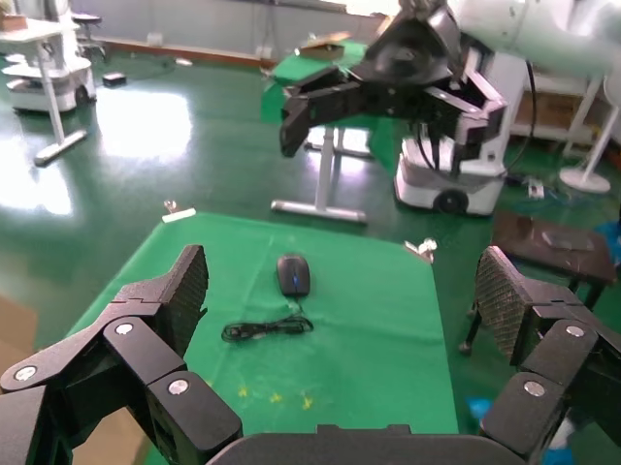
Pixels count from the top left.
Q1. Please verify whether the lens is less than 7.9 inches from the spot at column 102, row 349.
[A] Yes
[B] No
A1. A

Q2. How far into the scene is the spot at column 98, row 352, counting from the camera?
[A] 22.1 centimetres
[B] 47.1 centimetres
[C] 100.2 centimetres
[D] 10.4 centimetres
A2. D

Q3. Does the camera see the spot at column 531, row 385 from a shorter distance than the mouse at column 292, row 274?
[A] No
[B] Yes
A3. B

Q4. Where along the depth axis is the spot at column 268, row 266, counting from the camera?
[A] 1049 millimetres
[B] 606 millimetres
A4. B

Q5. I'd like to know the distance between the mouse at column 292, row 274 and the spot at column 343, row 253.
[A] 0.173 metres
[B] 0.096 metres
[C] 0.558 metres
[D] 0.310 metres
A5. B

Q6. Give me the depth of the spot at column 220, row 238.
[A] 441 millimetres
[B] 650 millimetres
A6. B

